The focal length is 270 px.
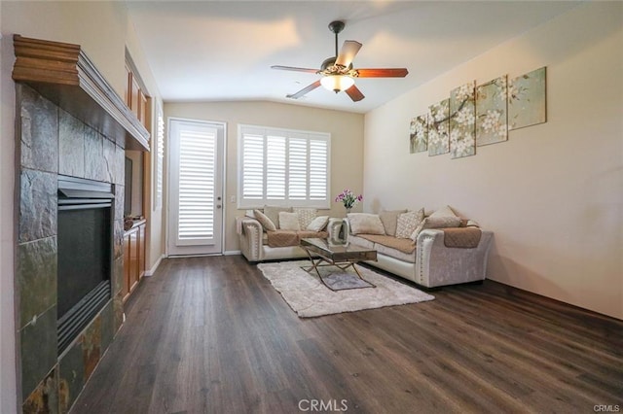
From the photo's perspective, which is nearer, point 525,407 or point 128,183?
point 525,407

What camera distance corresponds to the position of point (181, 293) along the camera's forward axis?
118 inches

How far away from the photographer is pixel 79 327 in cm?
148

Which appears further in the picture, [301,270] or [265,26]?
[301,270]

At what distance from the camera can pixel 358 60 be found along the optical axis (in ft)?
11.6

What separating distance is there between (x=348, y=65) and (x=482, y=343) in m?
2.71

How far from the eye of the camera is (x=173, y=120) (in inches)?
185

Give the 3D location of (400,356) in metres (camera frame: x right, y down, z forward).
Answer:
(0.60, 1.00, 1.85)

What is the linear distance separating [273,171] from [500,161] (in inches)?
142

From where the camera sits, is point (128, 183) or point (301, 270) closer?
point (128, 183)

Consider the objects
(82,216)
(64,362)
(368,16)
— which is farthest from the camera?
(368,16)

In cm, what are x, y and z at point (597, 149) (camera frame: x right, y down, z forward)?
(262, -53, 252)

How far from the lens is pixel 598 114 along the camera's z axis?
251 cm

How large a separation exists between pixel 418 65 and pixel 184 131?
3831 millimetres

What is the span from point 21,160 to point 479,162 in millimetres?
4147

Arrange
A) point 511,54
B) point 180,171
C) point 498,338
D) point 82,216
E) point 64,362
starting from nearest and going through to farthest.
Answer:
point 64,362 < point 82,216 < point 498,338 < point 511,54 < point 180,171

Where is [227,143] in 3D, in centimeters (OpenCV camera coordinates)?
(-153, -116, 499)

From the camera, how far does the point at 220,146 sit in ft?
16.4

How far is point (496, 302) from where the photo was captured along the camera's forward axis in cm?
284

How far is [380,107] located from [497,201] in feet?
9.79

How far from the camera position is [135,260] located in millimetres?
3010

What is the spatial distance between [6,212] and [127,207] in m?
2.07

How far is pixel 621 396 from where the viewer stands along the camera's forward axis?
1473 mm
